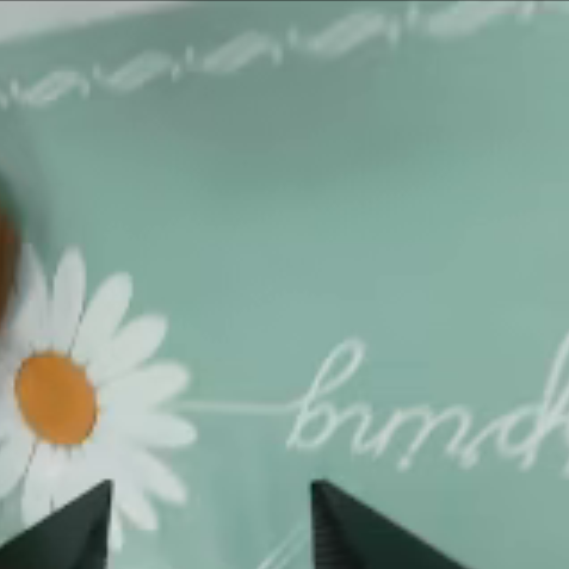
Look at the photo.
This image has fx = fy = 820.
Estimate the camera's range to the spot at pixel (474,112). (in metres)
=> About 0.236 m
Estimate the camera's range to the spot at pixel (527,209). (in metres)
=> About 0.236 m
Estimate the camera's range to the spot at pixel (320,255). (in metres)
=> About 0.261 m
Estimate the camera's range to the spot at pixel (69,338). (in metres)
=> About 0.304 m
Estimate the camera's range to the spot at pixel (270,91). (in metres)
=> About 0.257 m
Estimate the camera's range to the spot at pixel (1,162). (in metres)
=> About 0.300 m
